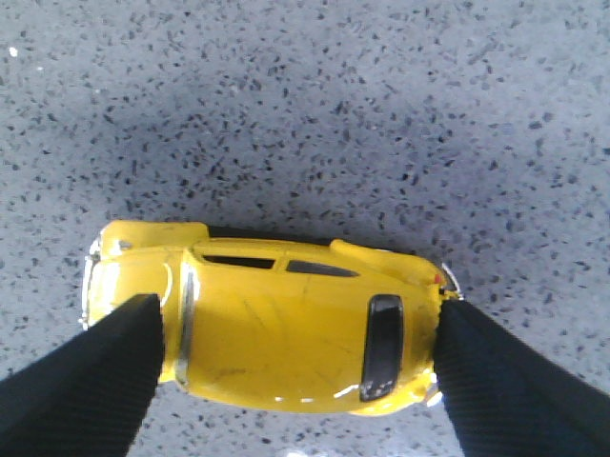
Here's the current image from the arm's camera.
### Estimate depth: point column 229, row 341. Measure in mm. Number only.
112

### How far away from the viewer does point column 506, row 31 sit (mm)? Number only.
142

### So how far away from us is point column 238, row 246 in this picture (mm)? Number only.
122

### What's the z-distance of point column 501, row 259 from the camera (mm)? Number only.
145

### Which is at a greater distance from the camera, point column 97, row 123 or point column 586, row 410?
point column 97, row 123

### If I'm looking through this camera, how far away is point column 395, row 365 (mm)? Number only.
113

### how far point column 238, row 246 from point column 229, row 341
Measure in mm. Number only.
24

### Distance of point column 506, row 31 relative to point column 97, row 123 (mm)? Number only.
132

